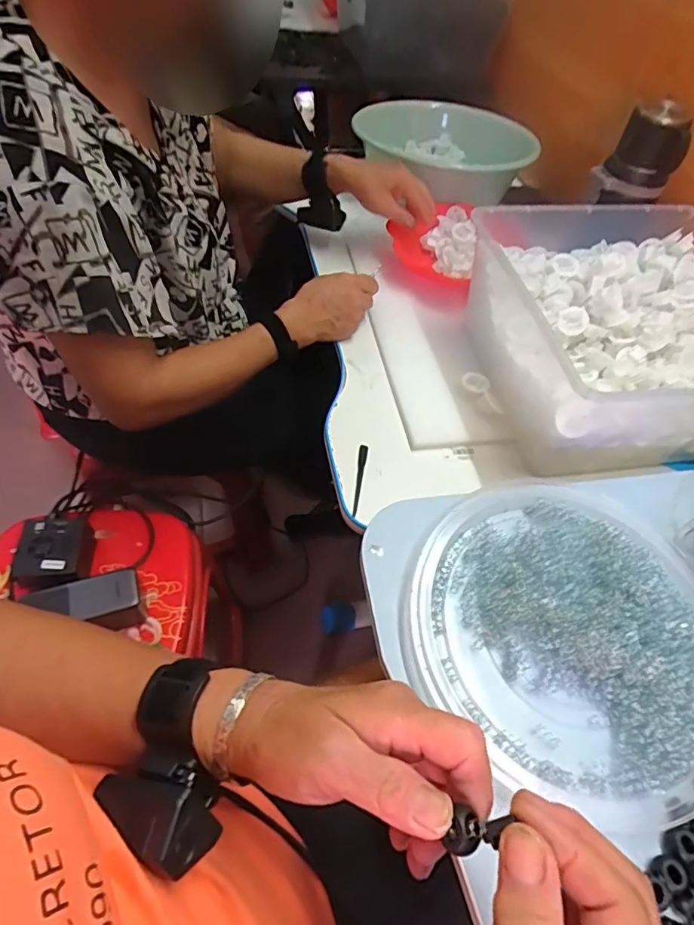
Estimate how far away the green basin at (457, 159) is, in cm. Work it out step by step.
Opposite edges: (351, 124), (540, 155)
Actual span ≈ 32.6 cm
Span in the image = √((540 − 351)² + (155 − 124)²) = 192 px
Focal length ≈ 520 px
Distance from the camera = focal length × actual span / span in the image = 520 × 32.6 / 192 = 88.3 cm
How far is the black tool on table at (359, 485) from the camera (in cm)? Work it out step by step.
Opposite edges: (363, 444), (356, 516)
Actual span ≈ 7.3 cm
Span in the image = √((363 − 356)² + (516 − 444)²) = 72 px
Distance from the camera = focal length × actual span / span in the image = 520 × 7.3 / 72 = 52.7 cm
